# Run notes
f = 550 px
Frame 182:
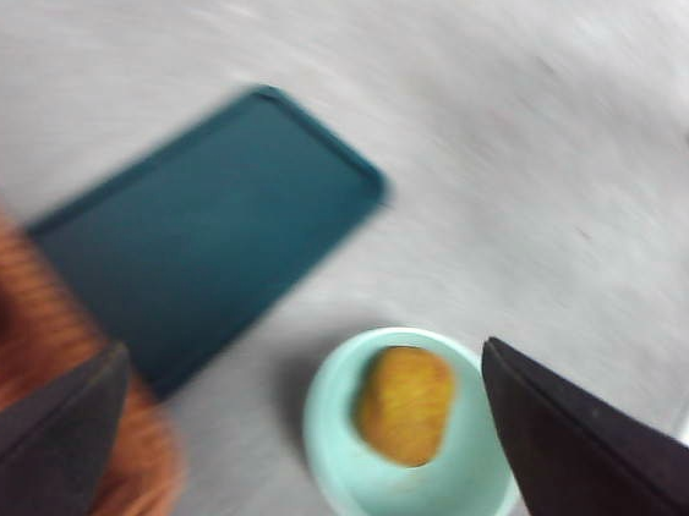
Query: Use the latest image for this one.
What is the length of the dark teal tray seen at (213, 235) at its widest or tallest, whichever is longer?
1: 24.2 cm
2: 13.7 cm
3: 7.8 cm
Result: 1
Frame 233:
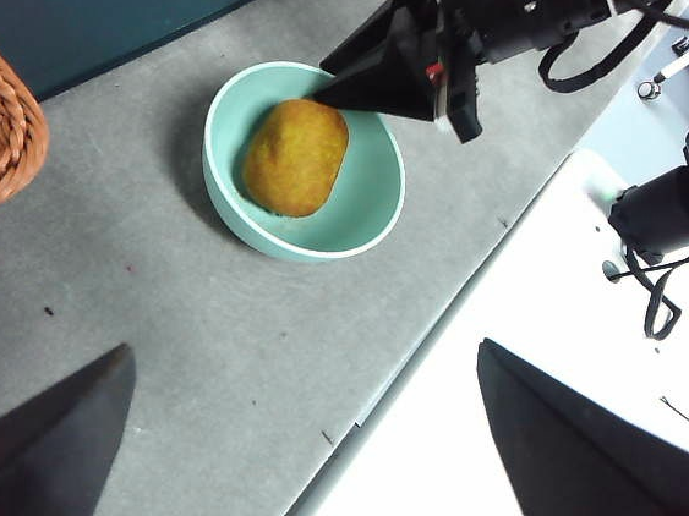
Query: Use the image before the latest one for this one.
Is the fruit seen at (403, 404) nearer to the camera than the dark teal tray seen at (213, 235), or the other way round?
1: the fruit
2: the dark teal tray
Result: 1
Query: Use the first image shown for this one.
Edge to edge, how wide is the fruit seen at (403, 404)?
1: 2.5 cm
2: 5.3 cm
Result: 2
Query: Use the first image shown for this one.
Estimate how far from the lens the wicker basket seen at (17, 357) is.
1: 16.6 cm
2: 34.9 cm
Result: 2
